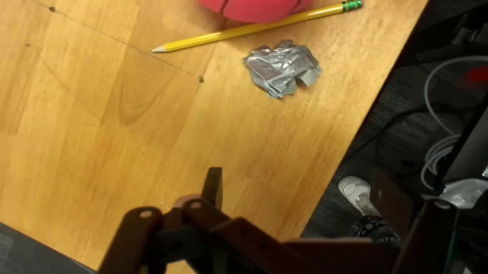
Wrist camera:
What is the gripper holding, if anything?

Nothing visible

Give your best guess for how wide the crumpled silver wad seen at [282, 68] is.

about 5.3 centimetres

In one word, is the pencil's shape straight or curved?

Straight

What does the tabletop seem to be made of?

Light brown wood

